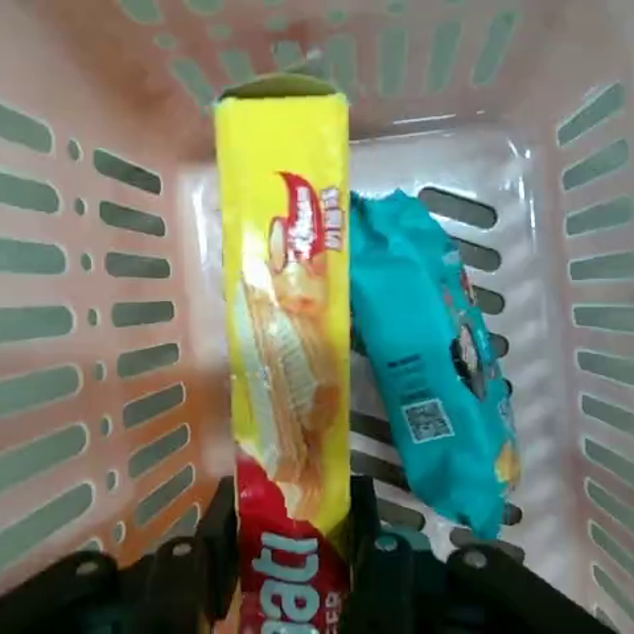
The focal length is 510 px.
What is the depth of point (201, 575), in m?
0.102
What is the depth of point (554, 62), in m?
0.167
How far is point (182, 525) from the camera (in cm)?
19.8
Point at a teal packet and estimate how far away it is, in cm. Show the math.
Position in the image: (420, 326)
Edge pixels: (376, 199), (493, 537)
Span in the image = √((493 − 376)² + (537 − 199)²) = 358 px
Physical span ≈ 12.4 cm
Depth = focal length × physical span / span in the image = 510 × 12.4 / 358 = 17.7 cm
